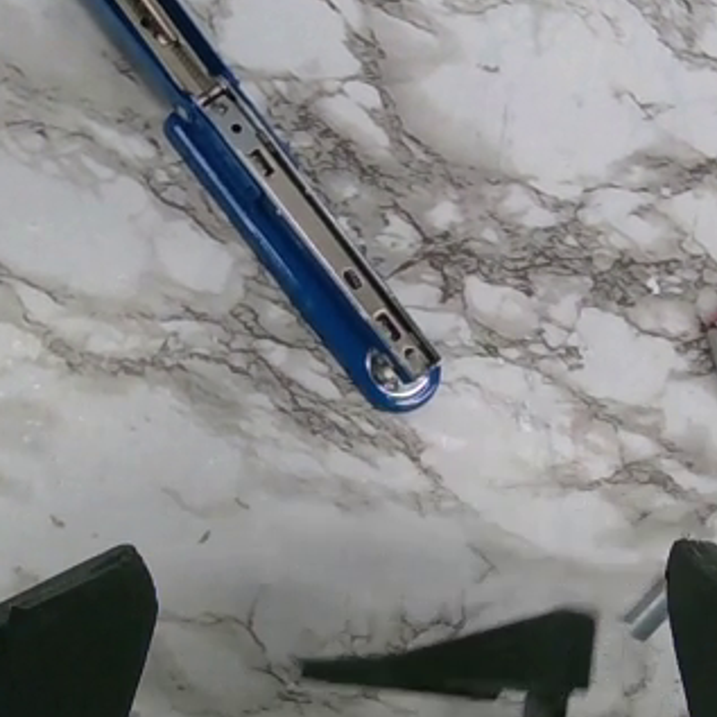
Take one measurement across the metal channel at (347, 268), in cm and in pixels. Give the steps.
Real size ~ 13.5 cm
Edge pixels: (215, 91), (426, 374)
Size in pixels = sqrt((426 - 215)**2 + (374 - 91)**2) = 353 px
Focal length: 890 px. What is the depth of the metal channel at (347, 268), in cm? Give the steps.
Depth = focal length * real size / size in pixels = 890 * 13.5 / 353 = 34.0 cm
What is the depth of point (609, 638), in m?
0.427
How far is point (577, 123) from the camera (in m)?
0.418
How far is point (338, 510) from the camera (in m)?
0.377
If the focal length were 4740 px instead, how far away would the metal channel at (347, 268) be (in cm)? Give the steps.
Depth = focal length * real size / size in pixels = 4740 * 13.5 / 353 = 181.3 cm
